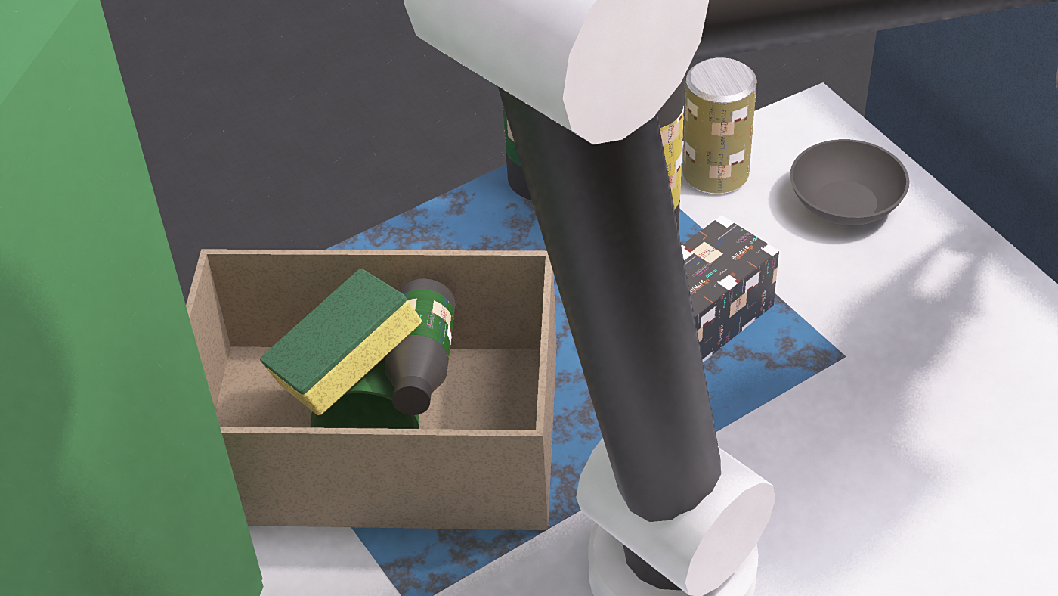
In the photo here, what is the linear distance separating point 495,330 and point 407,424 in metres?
0.126

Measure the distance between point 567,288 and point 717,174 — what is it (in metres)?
0.643

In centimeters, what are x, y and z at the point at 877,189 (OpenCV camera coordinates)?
(33.9, -10.5, 153.4)

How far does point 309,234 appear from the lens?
2408mm

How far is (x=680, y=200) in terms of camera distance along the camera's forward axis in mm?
1544

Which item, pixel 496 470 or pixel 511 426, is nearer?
pixel 496 470

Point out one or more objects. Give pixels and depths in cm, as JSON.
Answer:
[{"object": "bottle", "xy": [422, 347], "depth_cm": 125.5}, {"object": "sponge", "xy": [341, 340], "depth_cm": 124.3}]

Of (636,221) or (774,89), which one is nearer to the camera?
(636,221)

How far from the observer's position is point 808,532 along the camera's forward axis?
4.155 ft

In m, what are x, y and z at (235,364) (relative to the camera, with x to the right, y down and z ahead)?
(-0.262, 0.059, 1.412)

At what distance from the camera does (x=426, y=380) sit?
4.090 ft

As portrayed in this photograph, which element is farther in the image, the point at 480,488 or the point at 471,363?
the point at 471,363

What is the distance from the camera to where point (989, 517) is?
126.9cm

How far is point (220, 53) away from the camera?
8.976 feet

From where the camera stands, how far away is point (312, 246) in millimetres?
2390

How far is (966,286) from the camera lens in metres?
1.449

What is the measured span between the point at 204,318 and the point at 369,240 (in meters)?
0.232

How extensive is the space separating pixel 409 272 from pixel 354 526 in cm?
22.0
